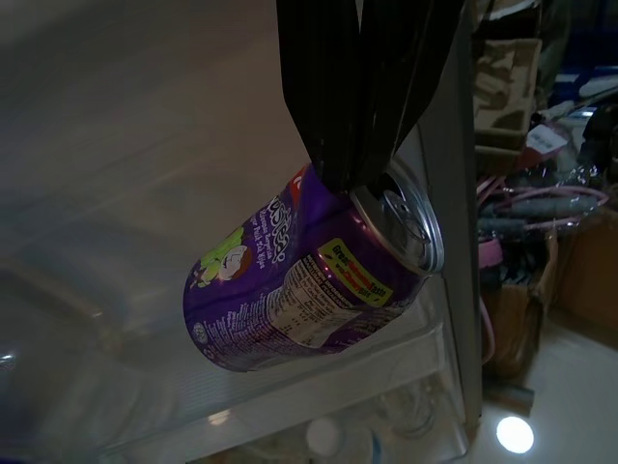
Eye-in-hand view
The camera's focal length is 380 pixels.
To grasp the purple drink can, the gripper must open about 6.1 cm.
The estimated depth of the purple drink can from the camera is 10.6 cm.
